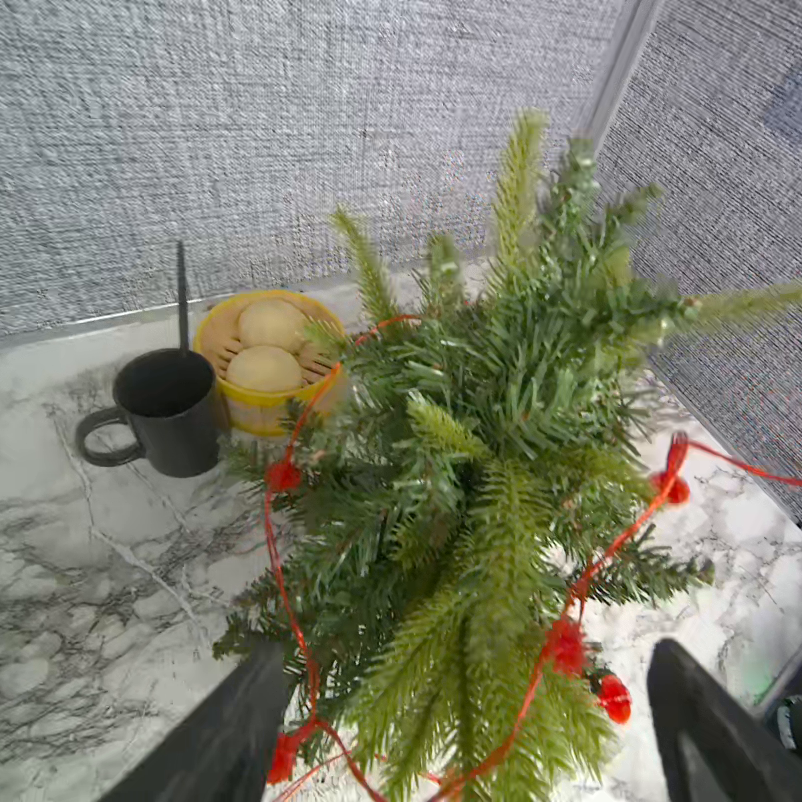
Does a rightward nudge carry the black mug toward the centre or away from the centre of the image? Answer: Toward the centre
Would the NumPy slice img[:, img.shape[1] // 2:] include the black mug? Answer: No
